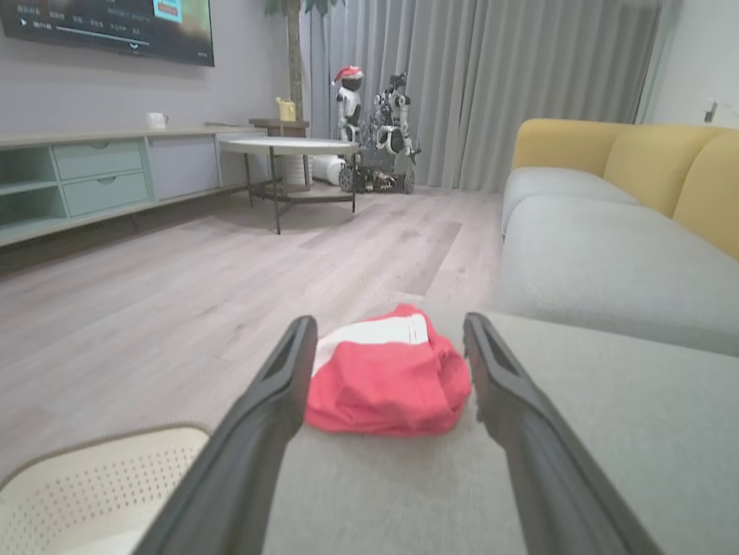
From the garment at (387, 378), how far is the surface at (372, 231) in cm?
196 centimetres.
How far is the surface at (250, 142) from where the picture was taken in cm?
215 centimetres.
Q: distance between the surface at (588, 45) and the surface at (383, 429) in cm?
390 centimetres.
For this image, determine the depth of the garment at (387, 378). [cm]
30 centimetres.
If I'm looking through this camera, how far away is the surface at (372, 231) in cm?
223 centimetres.
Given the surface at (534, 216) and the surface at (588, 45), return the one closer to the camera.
The surface at (534, 216).
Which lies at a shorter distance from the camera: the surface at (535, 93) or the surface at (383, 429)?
The surface at (383, 429).
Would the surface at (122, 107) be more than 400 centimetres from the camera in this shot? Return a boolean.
False
